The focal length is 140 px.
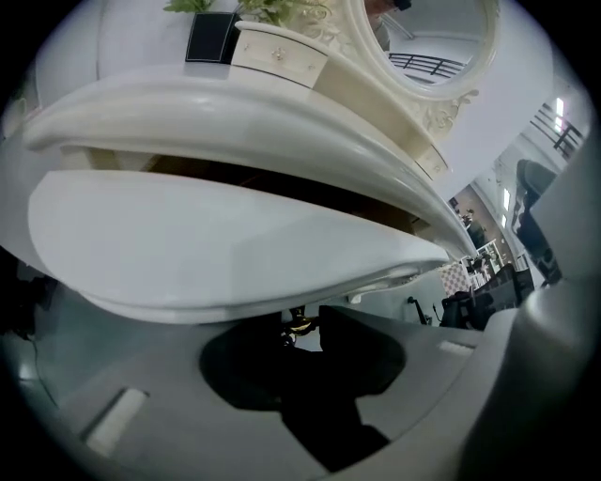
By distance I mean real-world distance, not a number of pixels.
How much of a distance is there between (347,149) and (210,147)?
0.06 meters

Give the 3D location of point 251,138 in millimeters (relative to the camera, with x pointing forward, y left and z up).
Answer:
(47, 19, 39)

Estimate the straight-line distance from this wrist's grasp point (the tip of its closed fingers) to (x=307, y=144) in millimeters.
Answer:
109

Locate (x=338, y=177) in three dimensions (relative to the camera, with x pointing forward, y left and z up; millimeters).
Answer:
(71, -20, 32)

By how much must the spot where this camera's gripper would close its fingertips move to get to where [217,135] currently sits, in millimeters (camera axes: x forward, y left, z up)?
(-68, 40, 92)

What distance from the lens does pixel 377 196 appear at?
9.4 cm

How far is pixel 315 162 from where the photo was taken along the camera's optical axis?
61mm

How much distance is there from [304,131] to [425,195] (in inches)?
4.62

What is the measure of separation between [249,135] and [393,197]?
9.9cm

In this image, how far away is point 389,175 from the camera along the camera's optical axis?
7.4 centimetres

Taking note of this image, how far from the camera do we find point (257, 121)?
0.04 metres

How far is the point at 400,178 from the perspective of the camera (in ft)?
0.26

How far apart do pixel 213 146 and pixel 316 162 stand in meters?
0.04

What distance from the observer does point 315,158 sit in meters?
0.06

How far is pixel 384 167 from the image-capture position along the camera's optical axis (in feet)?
0.23

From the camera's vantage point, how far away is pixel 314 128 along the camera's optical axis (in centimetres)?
4.9

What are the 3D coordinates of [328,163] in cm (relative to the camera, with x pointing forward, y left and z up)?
(6.2, -1.3, 3.5)

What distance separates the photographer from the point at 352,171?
67 millimetres

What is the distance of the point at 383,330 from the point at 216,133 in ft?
0.35
